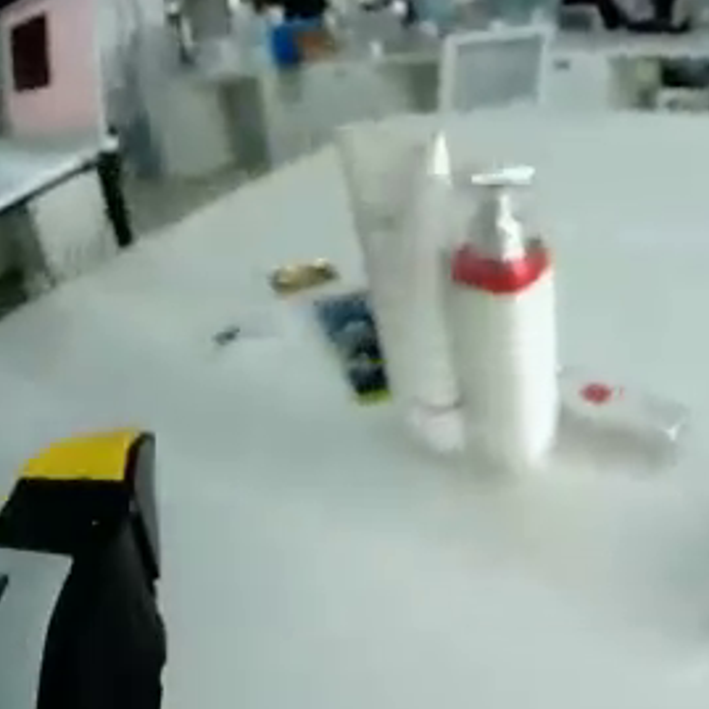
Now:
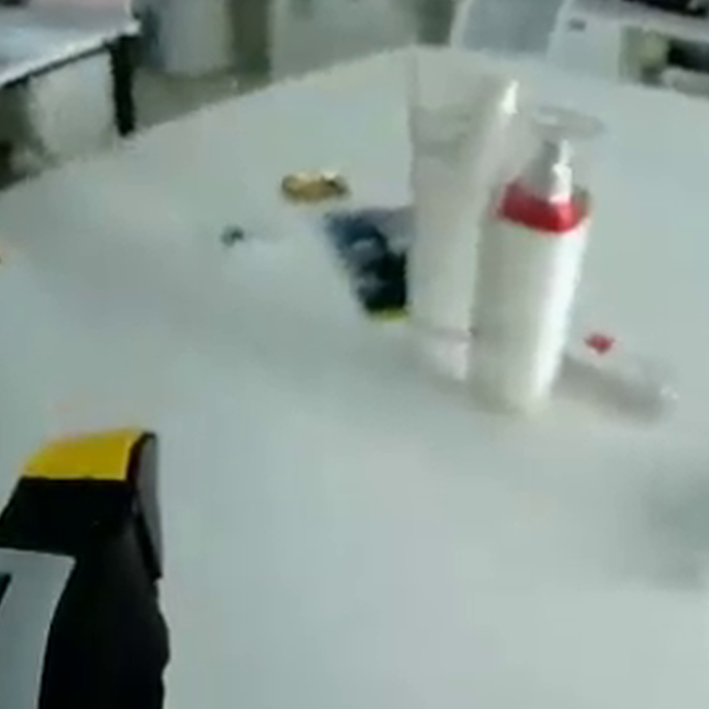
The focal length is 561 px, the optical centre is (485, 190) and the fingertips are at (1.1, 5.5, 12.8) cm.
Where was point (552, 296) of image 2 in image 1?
[526, 354]
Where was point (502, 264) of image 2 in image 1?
[467, 330]
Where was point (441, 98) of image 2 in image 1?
[382, 171]
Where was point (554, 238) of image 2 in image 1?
[513, 295]
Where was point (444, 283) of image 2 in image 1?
[418, 357]
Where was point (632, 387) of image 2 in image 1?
[638, 433]
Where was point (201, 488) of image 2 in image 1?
[198, 591]
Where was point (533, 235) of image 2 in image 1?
[491, 296]
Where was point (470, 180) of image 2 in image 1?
[418, 250]
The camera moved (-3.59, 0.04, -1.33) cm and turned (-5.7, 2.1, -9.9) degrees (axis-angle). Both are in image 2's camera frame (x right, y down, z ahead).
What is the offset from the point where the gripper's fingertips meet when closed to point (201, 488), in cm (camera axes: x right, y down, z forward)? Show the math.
Match in image 1: (198, 591)
Lens distortion: too large to triangulate
Estimated depth ≈ 22.2 cm
Right of the camera ≈ -14.0 cm
Down from the camera ≈ 14.7 cm
Offset = (right, down, depth) − fingertips = (-14.0, 14.7, 22.2) − (1.1, 5.5, 12.8) = (-15.1, 9.2, 9.4) cm
Between the fingers? no
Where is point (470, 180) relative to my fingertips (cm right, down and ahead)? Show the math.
Match in image 1: (418, 250)
Lens distortion: small
Without the rotation = (418, 250) rotated by (5.7, -2.1, 9.9) degrees = (393, 180)
Parallax in x = 393 − 470 = -77 px
Pixels from centre = 393 − 485 = -92 px
Depth = (focal length × move right − pixels from centre × move ahead) / parallax = (561 × (-3.59) − (-92) × (-1.33)) / (-77) = (-2013.99 − 122.36) / (-77) = -2136.35 / (-77) = 27.7 cm
Right of the camera = (x − centre x) × depth / focal length = (470 − 485) × 27.7 / 561 = -0.7 cm
Down from the camera = (y − centre y) × depth / focal length = (180 − 190) × 27.7 / 561 = -0.5 cm
Offset = (right, down, depth) − fingertips = (-0.7, -0.5, 27.7) − (1.1, 5.5, 12.8) = (-1.8, -6.0, 14.9) cm
Between the fingers? no
